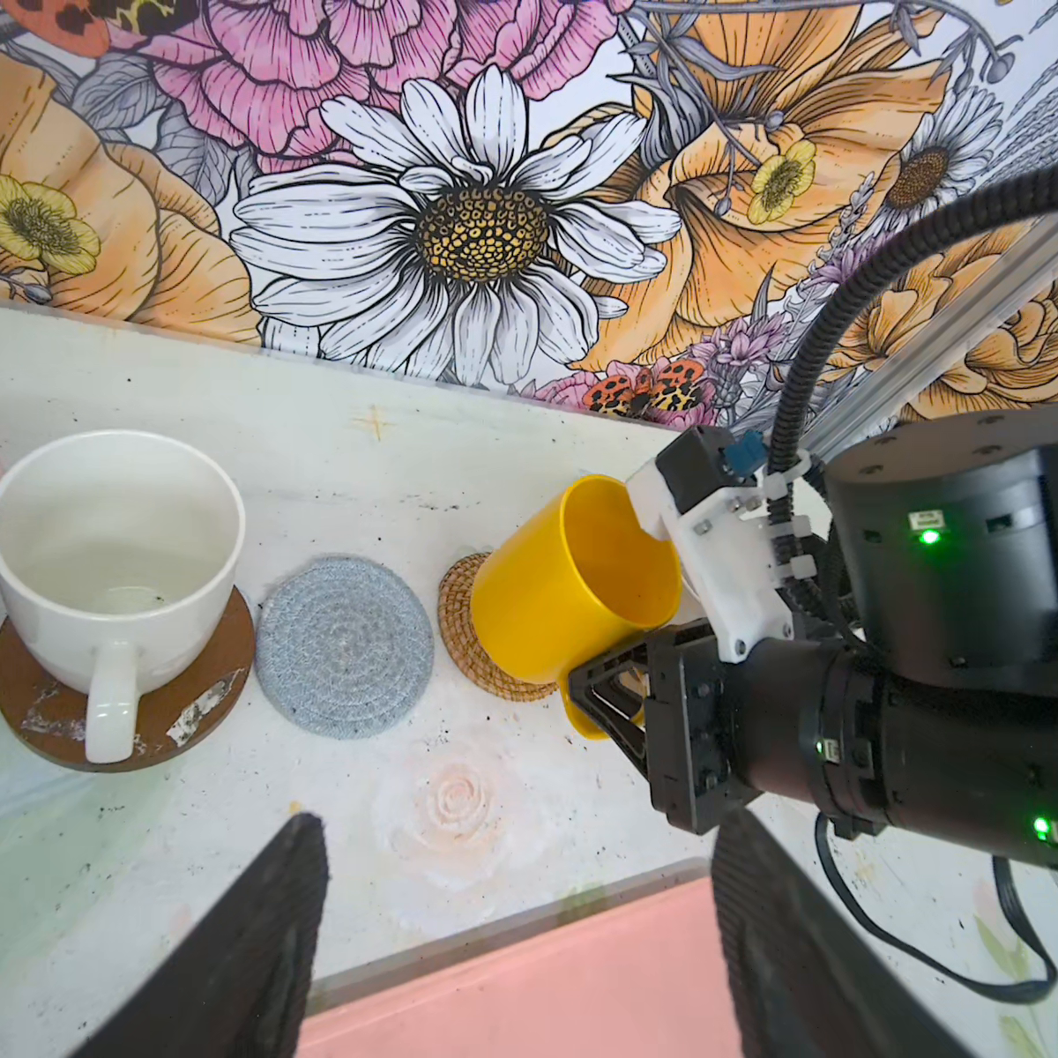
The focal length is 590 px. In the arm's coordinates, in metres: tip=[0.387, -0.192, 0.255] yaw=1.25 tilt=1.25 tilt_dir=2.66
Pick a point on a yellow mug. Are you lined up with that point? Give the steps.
Yellow mug: at (567, 587)
Going straight down, the gripper lands at: (264, 1011)
Offset right in the image ≈ 0.083 m
Offset up in the image ≈ 0.149 m
Image right, in the arm's axes = (cos(yaw), sin(yaw)) = (cos(1.25), sin(1.25)) = (0.315, 0.949)
Image up, in the arm's axes = (-sin(yaw), cos(yaw)) = (-0.949, 0.315)
Move = offset right × image right + offset up × image up = 0.083 × (0.315, 0.949) + 0.149 × (-0.949, 0.315) = (-0.115, 0.126) m
New position = tip + move = (0.387, -0.192) + (-0.115, 0.126) = (0.272, -0.066) m
Distance to move = √((-0.115)² + 0.126²) = 0.171 m
Lined up (within 0.02 m)? 0.171 ≥ 0.02, so no
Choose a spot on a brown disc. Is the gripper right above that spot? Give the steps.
Brown disc: at (36, 705)
Going straight down, the gripper lands at: (264, 1011)
Offset right in the image ≈ -0.126 m
Offset up in the image ≈ 0.095 m
Image right, in the arm's axes = (cos(yaw), sin(yaw)) = (cos(1.25), sin(1.25)) = (0.315, 0.949)
Image up, in the arm's axes = (-sin(yaw), cos(yaw)) = (-0.949, 0.315)
Move = offset right × image right + offset up × image up = -0.126 × (0.315, 0.949) + 0.095 × (-0.949, 0.315) = (-0.130, -0.090) m
New position = tip + move = (0.387, -0.192) + (-0.130, -0.090) = (0.257, -0.282) m
Distance to move = √((-0.130)² + (-0.090)²) = 0.158 m
Lined up (within 0.02 m)? 0.158 ≥ 0.02, so no
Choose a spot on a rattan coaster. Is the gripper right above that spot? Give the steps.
Rattan coaster: at (463, 633)
Going straight down, the gripper lands at: (264, 1011)
Offset right in the image ≈ 0.074 m
Offset up in the image ≈ 0.188 m
Image right, in the arm's axes = (cos(yaw), sin(yaw)) = (cos(1.25), sin(1.25)) = (0.315, 0.949)
Image up, in the arm's axes = (-sin(yaw), cos(yaw)) = (-0.949, 0.315)
Move = offset right × image right + offset up × image up = 0.074 × (0.315, 0.949) + 0.188 × (-0.949, 0.315) = (-0.155, 0.129) m
New position = tip + move = (0.387, -0.192) + (-0.155, 0.129) = (0.232, -0.063) m
Distance to move = √((-0.155)² + 0.129²) = 0.202 m
Lined up (within 0.02 m)? 0.202 ≥ 0.02, so no
